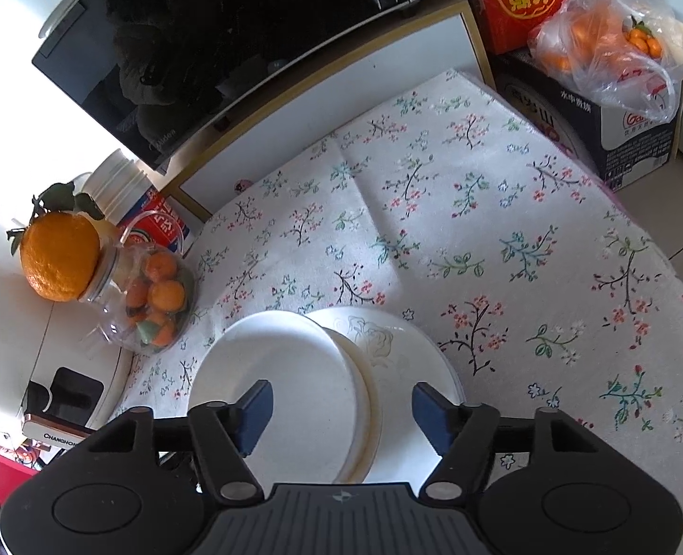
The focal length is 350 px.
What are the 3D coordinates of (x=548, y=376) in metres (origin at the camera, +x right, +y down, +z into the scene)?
(0.127, 0.059, 0.182)

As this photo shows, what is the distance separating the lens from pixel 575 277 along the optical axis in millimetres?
200

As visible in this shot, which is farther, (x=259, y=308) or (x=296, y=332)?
(x=259, y=308)

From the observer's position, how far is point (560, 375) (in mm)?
178

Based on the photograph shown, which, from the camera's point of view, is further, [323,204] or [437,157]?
[323,204]

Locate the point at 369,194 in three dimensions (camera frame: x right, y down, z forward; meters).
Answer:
(0.027, -0.081, 0.337)

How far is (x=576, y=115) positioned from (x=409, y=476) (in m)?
0.556

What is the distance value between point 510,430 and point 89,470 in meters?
0.099

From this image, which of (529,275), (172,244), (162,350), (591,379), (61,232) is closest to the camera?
(591,379)

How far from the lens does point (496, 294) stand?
225 mm

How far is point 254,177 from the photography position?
47.7 centimetres

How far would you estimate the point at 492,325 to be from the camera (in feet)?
0.711

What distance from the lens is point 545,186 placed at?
243mm

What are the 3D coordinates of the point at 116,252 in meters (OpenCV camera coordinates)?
(-0.245, -0.032, 0.326)

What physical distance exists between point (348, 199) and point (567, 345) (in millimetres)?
242

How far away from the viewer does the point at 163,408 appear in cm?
33.2

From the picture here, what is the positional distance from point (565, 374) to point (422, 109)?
321mm

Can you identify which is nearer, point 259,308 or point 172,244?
point 259,308

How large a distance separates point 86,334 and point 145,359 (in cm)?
8.9

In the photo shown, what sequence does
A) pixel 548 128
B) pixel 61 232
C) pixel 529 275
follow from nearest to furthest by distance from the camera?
pixel 529 275, pixel 61 232, pixel 548 128

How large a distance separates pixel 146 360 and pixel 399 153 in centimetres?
38.9

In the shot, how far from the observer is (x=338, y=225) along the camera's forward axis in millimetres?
336

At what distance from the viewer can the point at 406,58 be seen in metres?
0.388
